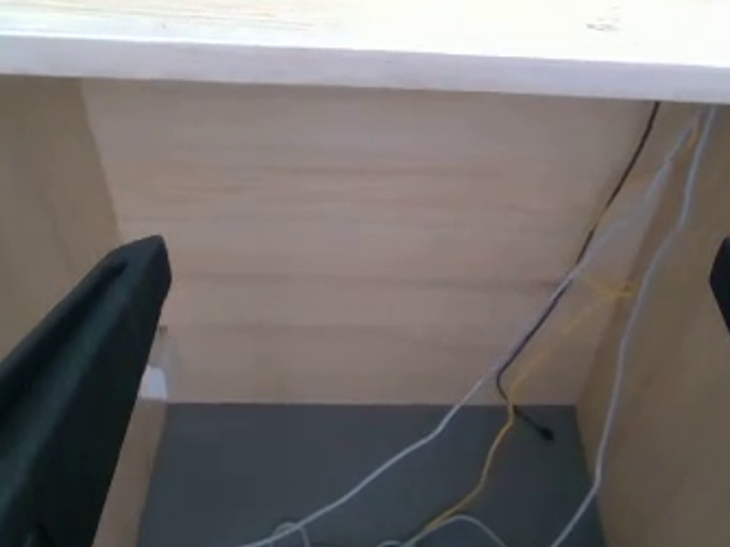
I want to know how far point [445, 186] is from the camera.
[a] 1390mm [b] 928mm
b
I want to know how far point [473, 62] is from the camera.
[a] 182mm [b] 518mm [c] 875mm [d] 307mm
d
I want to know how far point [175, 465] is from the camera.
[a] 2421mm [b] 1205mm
b
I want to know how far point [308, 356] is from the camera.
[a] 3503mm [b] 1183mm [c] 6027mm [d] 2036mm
b
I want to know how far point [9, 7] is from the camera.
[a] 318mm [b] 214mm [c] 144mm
a
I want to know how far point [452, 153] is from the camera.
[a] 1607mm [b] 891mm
b
